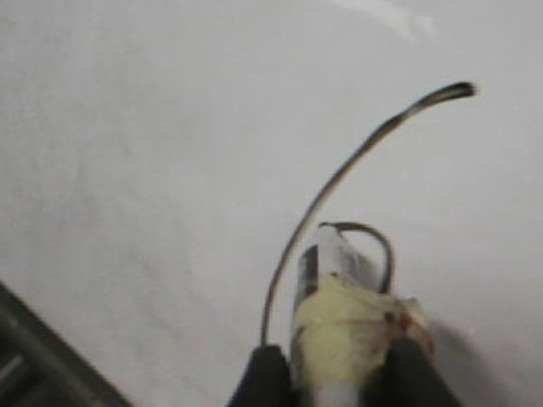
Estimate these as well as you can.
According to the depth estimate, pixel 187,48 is 9.1 inches from the camera.
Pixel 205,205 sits 9.2 inches from the camera.
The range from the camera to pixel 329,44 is 7.6 inches.
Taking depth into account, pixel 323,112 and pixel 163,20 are 2.8 inches apart.
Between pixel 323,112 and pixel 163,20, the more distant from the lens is pixel 163,20.
